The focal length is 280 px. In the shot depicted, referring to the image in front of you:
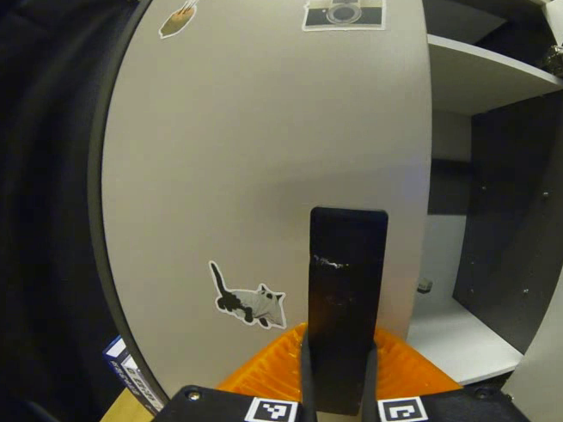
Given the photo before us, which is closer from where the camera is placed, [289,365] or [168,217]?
[289,365]

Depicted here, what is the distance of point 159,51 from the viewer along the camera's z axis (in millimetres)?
141

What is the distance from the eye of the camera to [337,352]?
11.0 centimetres

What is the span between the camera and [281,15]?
129mm

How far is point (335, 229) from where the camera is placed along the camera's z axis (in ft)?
0.335

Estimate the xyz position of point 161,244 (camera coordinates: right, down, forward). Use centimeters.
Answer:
(-7.4, 2.3, 15.5)

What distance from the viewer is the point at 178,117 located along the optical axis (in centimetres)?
14.3

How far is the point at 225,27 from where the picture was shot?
13.4 centimetres

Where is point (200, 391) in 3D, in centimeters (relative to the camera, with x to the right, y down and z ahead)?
(-3.2, 6.9, 7.3)

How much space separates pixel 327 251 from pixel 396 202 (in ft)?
0.177

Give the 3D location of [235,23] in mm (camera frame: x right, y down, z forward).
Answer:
(-37, -131, 133)

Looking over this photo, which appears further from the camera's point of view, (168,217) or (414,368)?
(168,217)

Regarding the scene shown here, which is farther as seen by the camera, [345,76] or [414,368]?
[345,76]

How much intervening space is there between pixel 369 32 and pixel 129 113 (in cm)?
15.6

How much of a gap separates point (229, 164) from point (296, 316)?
0.105 meters

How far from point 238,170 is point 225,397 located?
0.117 meters

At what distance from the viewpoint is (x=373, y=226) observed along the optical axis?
0.100 m

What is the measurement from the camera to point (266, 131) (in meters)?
0.137

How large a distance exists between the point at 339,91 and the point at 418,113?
4.4cm

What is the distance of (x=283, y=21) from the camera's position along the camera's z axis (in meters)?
0.130

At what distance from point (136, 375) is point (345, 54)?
326mm
